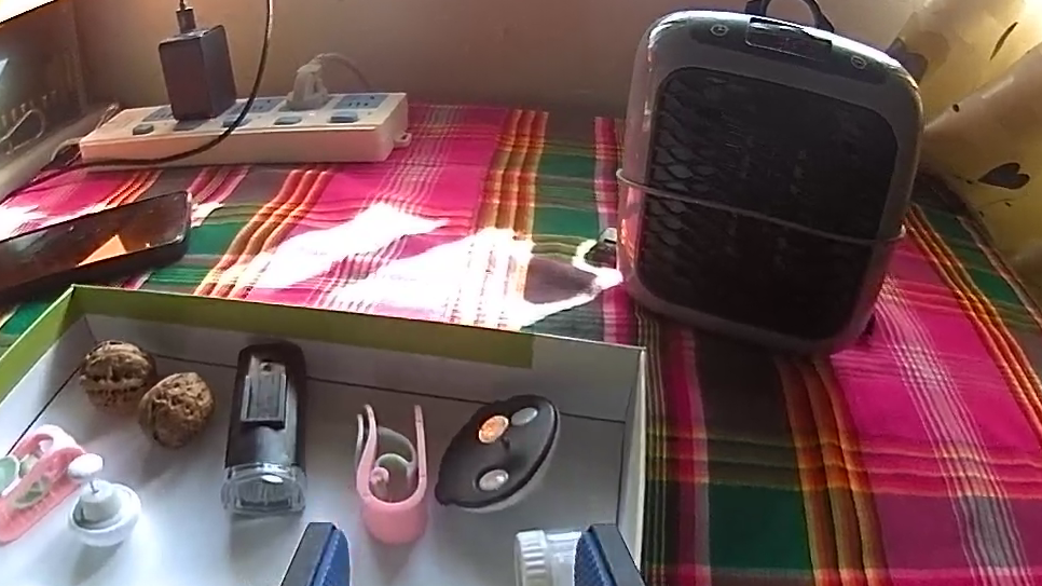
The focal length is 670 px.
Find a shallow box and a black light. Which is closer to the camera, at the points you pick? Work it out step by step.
Shallow box: pixel (305, 323), depth ≈ 23.7 cm
Black light: pixel (264, 441), depth ≈ 20.5 cm
Compare the depths: 20.5 < 23.7
Answer: black light
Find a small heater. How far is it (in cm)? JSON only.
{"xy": [769, 180], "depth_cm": 21.7}
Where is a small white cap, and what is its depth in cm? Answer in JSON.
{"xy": [545, 576], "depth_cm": 16.2}
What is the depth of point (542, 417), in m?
0.21
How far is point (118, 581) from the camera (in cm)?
18.8
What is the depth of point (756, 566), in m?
0.19
